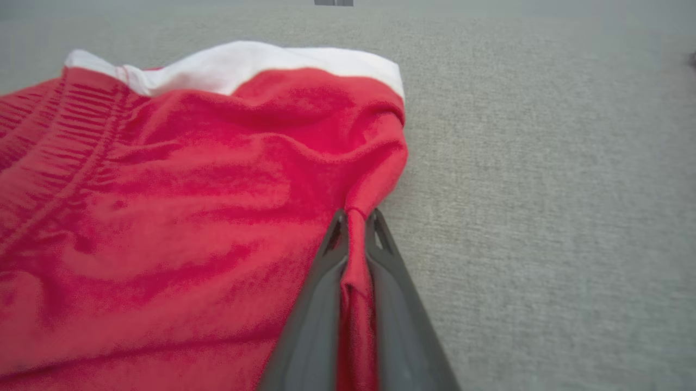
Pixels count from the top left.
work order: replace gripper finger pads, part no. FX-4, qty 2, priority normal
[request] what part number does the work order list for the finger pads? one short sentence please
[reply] the part number listed is FX-4.
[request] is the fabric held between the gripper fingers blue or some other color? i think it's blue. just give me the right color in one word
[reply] red
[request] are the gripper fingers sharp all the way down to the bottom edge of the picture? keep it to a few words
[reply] no, blurry near the bottom
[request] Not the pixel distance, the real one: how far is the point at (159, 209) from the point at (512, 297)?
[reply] 6 in
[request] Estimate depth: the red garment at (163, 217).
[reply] 4 in
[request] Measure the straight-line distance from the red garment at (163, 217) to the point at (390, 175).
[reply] 4 in
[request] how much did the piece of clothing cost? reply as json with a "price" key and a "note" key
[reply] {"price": null, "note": "can't tell the price from the photo"}
